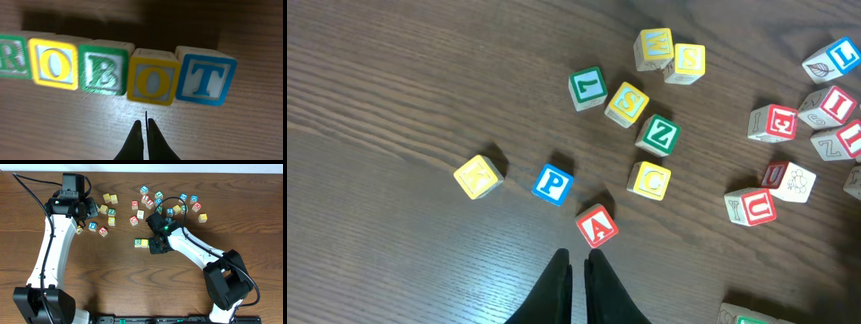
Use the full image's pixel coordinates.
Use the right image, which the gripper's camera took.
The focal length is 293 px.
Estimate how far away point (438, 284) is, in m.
0.286
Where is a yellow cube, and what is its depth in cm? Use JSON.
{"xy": [478, 175], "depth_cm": 26.5}
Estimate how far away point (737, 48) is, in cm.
31.9
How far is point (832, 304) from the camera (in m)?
0.305
